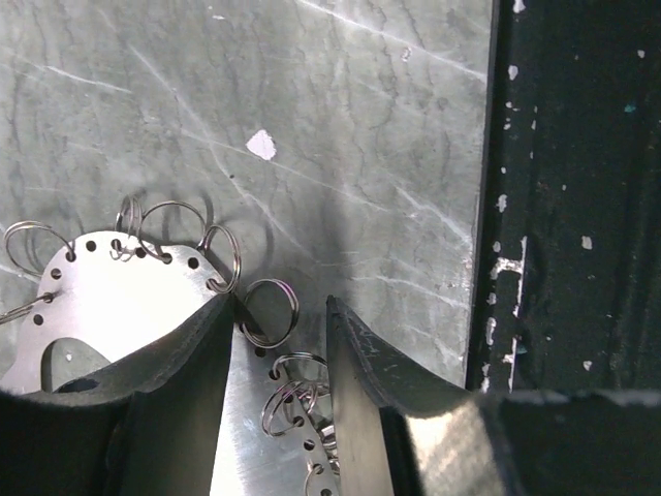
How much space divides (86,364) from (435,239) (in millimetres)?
136

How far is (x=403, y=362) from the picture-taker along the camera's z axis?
91mm

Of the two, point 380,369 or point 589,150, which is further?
point 589,150

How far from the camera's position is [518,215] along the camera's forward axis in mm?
149

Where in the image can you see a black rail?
(583, 208)

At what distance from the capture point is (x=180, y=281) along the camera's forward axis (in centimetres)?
15.6

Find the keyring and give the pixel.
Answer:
(238, 260)

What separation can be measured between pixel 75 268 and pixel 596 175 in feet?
0.59

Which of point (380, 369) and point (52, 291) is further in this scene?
point (52, 291)

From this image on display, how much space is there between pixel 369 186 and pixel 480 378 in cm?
7.7

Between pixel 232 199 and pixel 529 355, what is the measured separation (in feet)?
0.37

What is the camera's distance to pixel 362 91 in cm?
14.6

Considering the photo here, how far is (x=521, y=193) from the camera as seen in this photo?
0.486 ft

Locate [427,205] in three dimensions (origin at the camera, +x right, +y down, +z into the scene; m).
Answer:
(0.032, -0.014, 0.150)

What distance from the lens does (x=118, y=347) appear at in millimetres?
161

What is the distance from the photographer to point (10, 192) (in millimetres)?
155

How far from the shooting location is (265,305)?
0.16 meters

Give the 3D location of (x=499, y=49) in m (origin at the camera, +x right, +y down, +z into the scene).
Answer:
(0.053, -0.062, 0.143)
